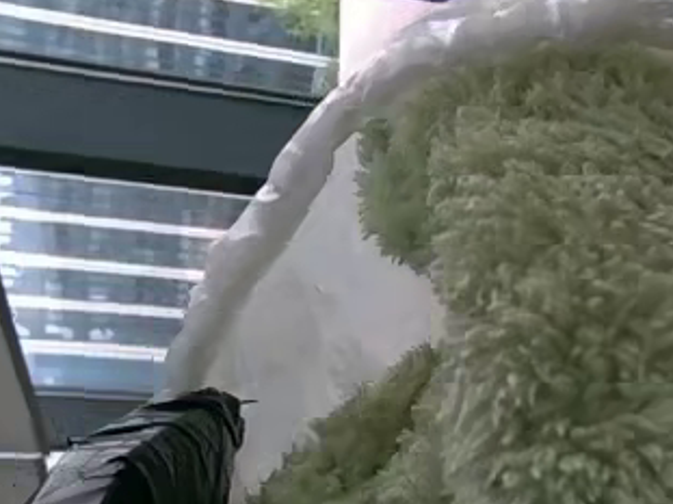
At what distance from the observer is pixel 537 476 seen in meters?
0.060

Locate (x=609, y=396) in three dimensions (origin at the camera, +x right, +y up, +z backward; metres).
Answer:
(0.021, -0.011, -0.063)

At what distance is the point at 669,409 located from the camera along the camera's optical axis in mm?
62

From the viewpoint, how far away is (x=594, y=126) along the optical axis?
0.262ft

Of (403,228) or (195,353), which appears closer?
(403,228)

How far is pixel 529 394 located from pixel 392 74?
0.044 metres

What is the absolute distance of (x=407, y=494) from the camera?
0.071 meters

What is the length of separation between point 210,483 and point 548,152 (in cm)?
5.0

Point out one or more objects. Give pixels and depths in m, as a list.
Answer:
- pale green fluffy towel (604, 459): 0.060 m

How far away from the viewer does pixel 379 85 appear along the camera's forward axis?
0.315 ft

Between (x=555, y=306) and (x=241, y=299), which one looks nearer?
(x=555, y=306)

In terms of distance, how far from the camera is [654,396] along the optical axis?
63 millimetres

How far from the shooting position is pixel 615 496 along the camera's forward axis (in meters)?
0.058

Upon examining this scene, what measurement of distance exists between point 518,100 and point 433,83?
0.010m

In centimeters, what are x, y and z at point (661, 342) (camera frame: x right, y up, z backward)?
(2.6, -0.7, -6.6)

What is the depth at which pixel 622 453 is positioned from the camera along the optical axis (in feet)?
0.197

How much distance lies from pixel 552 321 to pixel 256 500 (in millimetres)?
39

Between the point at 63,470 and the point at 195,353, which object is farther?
the point at 195,353
